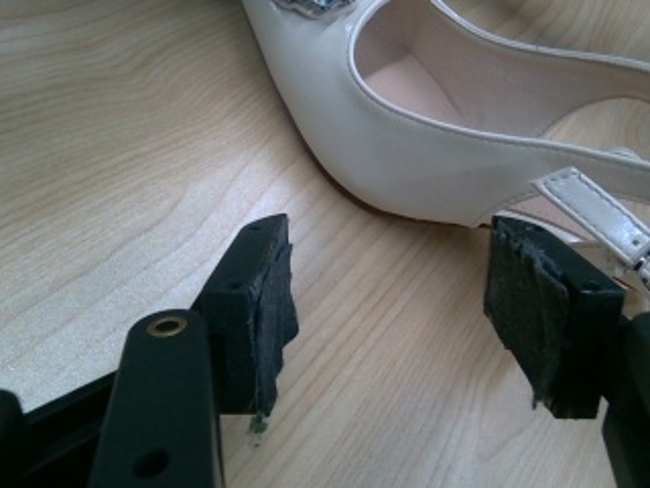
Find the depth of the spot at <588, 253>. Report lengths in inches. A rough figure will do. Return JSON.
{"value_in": 4}
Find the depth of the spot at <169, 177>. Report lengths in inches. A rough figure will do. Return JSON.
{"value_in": 6}
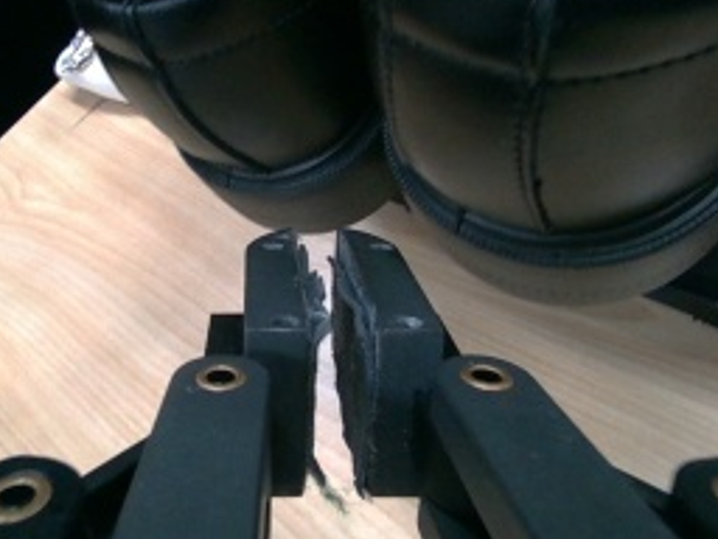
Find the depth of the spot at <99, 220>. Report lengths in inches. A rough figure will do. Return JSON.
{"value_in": 15}
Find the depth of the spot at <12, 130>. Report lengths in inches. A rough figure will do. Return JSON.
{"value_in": 18}
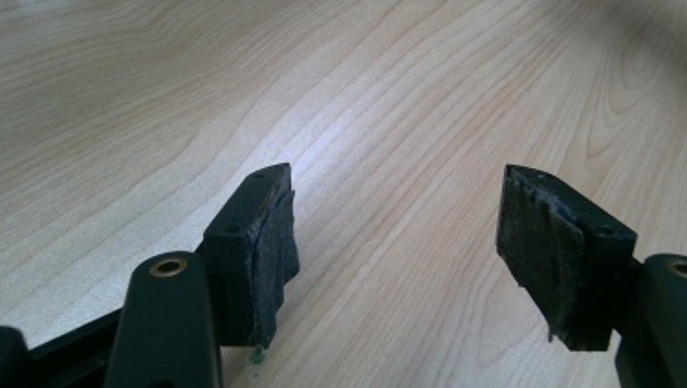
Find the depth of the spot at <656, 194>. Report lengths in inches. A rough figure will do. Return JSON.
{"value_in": 8}
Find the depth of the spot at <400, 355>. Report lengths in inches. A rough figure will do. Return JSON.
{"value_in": 5}
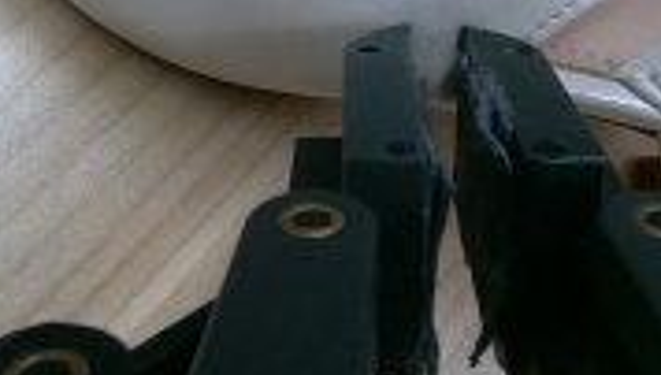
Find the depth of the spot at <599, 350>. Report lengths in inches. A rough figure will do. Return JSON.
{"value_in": 3}
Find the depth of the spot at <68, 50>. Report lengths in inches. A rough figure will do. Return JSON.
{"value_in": 5}
